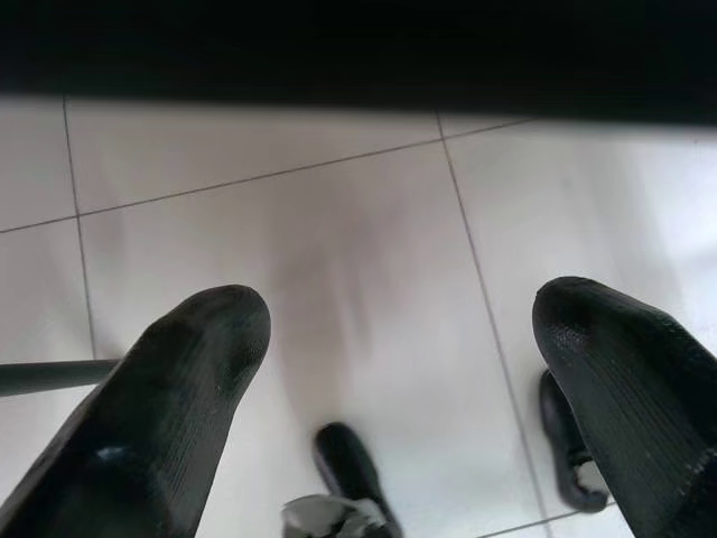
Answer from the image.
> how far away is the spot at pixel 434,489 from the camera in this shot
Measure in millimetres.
643
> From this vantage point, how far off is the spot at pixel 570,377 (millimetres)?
87
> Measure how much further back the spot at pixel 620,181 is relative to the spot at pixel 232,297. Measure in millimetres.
644
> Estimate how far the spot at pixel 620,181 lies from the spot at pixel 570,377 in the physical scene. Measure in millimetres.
763
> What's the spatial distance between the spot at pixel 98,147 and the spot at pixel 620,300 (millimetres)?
845
